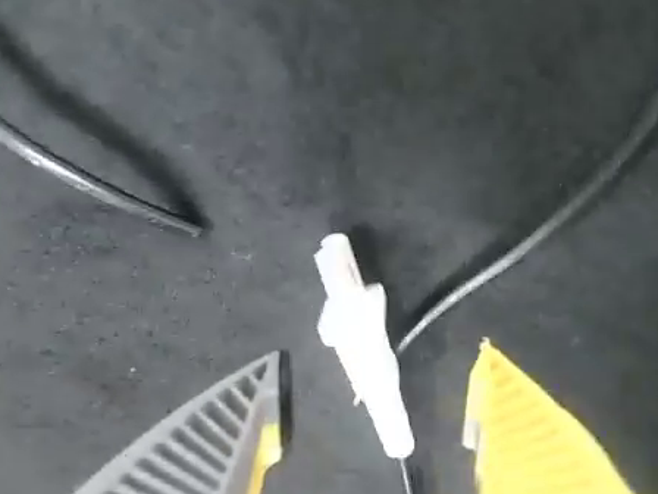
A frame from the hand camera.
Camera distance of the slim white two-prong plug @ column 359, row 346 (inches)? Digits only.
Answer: 6.2
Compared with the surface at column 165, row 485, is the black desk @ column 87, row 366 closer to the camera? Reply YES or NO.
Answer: NO
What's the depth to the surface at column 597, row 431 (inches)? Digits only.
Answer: 6.5
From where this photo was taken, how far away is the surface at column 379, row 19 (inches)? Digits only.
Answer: 6.0
